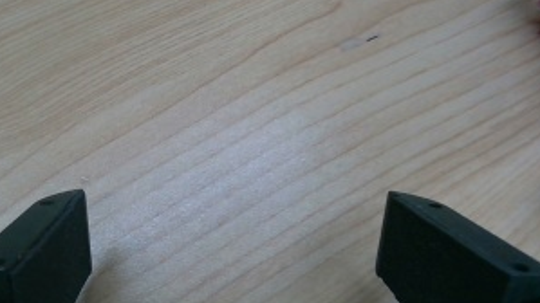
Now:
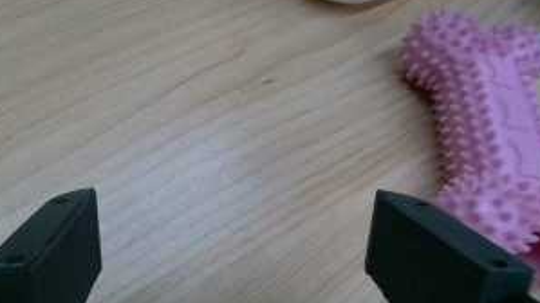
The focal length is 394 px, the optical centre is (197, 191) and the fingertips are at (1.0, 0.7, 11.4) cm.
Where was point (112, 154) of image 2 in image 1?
[196, 121]
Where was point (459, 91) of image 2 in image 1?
out of view
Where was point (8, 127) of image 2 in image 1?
[80, 91]
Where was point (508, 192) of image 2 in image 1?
out of view
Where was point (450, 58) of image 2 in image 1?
out of view
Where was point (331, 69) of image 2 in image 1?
[449, 21]
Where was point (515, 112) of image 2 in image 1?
out of view
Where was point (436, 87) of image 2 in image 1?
out of view
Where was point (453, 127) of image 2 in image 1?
out of view
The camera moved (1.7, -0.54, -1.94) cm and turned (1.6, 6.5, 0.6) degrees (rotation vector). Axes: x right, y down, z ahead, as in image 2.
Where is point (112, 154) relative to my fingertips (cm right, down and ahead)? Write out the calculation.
Same point in image 1: (196, 121)
Lens distortion: small
Corrected for the turn = (196, 121) rotated by (-1.6, -6.5, -0.6) degrees = (151, 132)
Disparity in x = 151 − 112 = 39 px
Pixels from centre = 151 − 197 = -46 px
Depth = (focal length × move right − pixels from centre × move ahead) / disparity = (394 × 1.7 − (-46) × (-1.94)) / 39 = (669.8 − 89.24) / 39 = 580.56 / 39 = 14.9 cm
Right of the camera = (x − centre x) × depth / focal length = (112 − 197) × 14.9 / 394 = -3.2 cm
Down from the camera = (y − centre y) × depth / focal length = (154 − 191) × 14.9 / 394 = -1.4 cm
Offset = (right, down, depth) − fingertips = (-3.2, -1.4, 14.9) − (1.0, 0.7, 11.4) = (-4.2, -2.1, 3.5) cm
Between the fingers? no
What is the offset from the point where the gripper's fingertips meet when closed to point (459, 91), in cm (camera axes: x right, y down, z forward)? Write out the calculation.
Same point in image 1: out of view, so can't triangulate
Depth ≈ 15.1 cm
Right of the camera ≈ 10.2 cm
Down from the camera ≈ -3.9 cm
Offset = (right, down, depth) − fingertips = (10.2, -3.9, 15.1) − (1.0, 0.7, 11.4) = (9.2, -4.6, 3.7) cm
Between the fingers? no
